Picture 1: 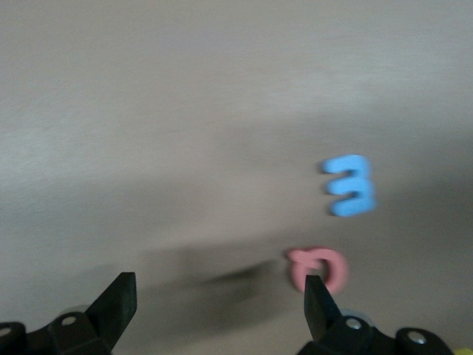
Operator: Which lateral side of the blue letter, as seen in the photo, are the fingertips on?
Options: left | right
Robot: left
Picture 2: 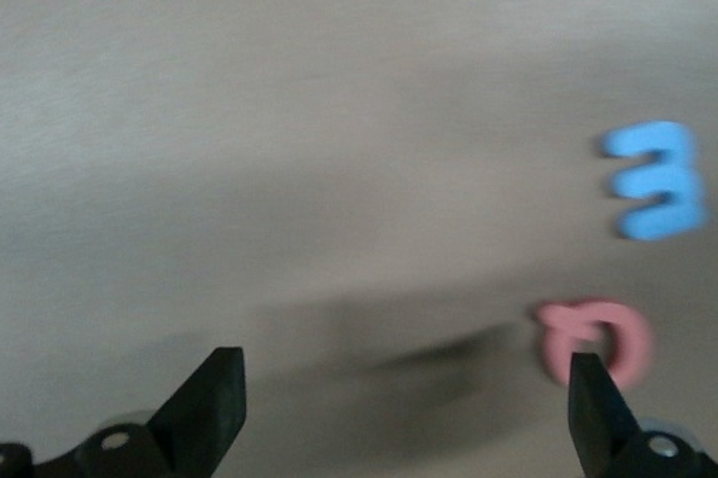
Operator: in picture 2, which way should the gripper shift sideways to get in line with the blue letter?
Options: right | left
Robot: right
